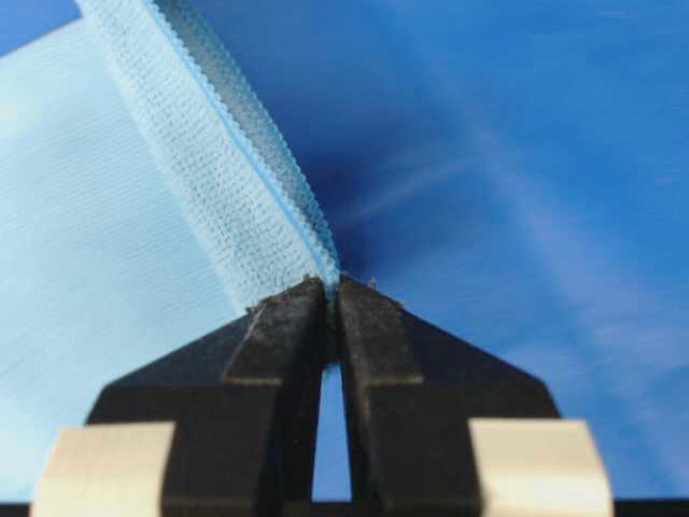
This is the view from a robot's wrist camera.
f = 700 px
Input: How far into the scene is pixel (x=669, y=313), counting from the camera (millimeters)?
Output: roughly 240 millimeters
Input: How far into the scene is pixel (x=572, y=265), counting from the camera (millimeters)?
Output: roughly 241 millimeters
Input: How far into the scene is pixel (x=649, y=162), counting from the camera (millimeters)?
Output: roughly 244 millimeters
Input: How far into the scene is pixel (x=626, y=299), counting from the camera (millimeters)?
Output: roughly 240 millimeters
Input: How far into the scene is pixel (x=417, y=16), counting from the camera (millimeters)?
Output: roughly 244 millimeters
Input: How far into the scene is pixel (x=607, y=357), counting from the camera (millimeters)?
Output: roughly 238 millimeters
